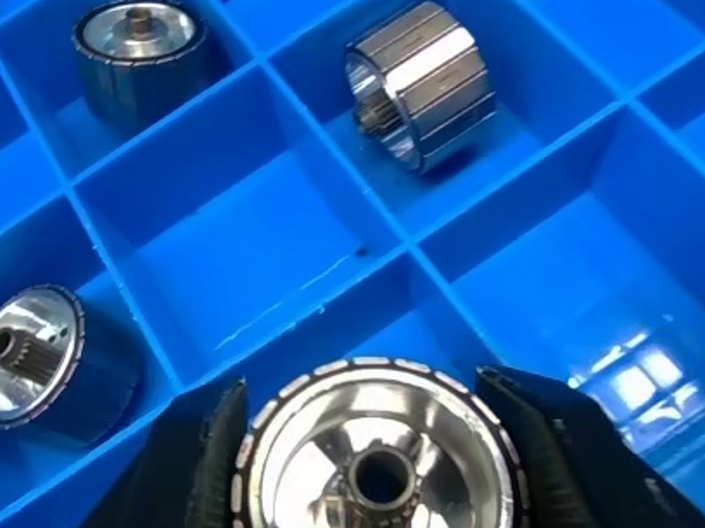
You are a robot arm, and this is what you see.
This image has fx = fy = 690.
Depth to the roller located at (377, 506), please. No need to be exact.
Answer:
81 mm.
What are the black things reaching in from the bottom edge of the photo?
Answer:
The gripper's fingers
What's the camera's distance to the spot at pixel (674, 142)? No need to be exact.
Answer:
135 mm.
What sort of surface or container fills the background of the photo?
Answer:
It is a blue tray divided into compartments.
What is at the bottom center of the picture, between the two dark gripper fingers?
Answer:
It is a shiny round metal part with a hole in its center.
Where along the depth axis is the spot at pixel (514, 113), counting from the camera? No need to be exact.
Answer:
176 mm.
